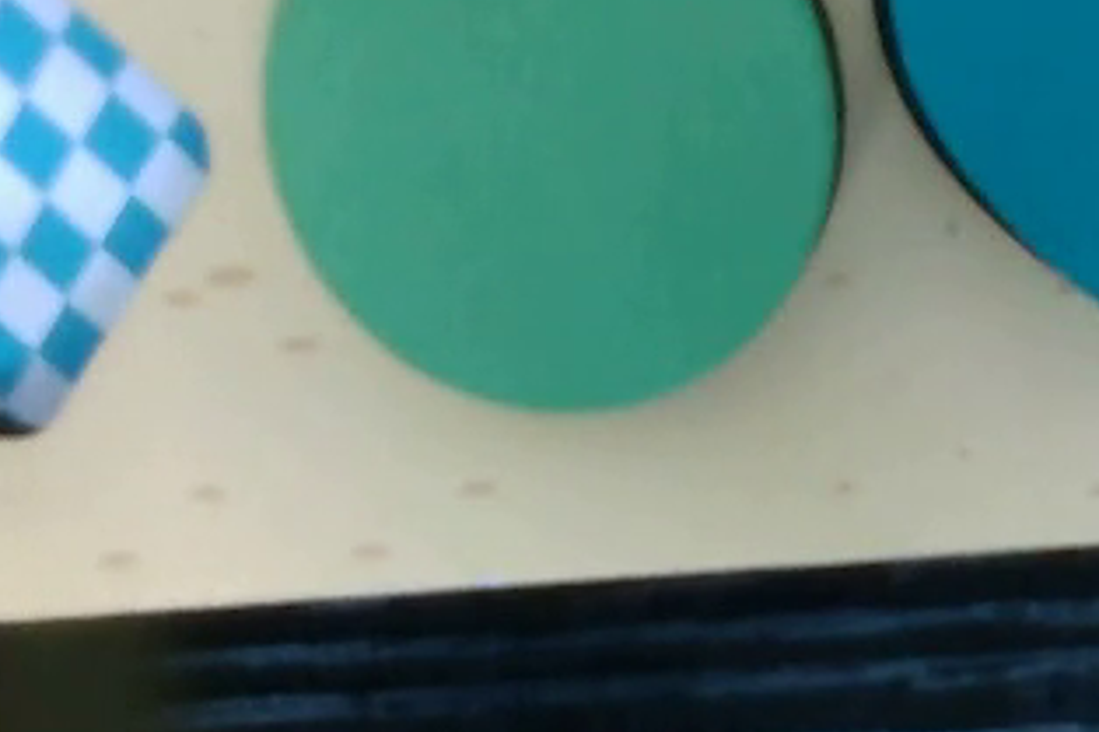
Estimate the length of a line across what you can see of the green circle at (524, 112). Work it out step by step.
True size ≈ 3.3 cm
Opposite edges: (267, 112), (838, 112)
Size in the image = 838 - 267 = 571 px
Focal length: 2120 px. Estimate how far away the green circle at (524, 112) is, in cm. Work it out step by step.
Distance from the camera = focal length · true size / size in the image = 2120 · 3.3 / 571 = 12.3 cm
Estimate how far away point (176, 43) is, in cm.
13.0
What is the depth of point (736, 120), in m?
0.124
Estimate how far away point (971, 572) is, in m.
0.146
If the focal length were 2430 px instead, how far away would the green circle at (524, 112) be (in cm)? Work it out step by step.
Distance from the camera = focal length · true size / size in the image = 2430 · 3.3 / 571 = 14.0 cm
